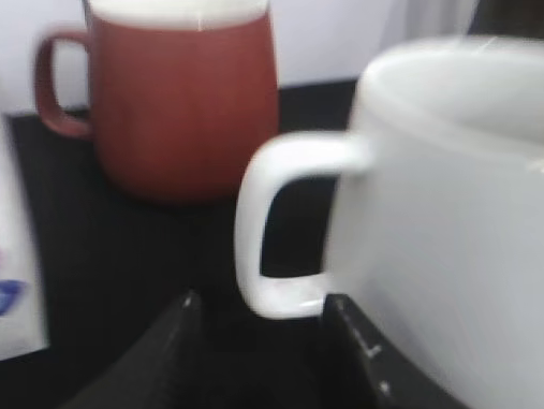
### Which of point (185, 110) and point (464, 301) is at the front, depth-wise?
Point (464, 301).

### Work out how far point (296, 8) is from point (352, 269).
25.3 centimetres.

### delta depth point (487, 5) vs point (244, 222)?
17.8 centimetres.

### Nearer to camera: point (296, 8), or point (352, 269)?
Point (352, 269).

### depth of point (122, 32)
20.6 centimetres.

